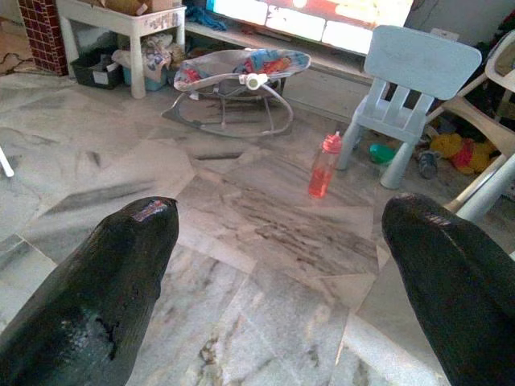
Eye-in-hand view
The red bottle at (326, 158) measures 8 centimeters across.
From the viewpoint of this photo, the baby bouncer at (242, 75) is 144 centimeters away.
The distance between the lens and the red bottle at (326, 158) is 123 centimeters.
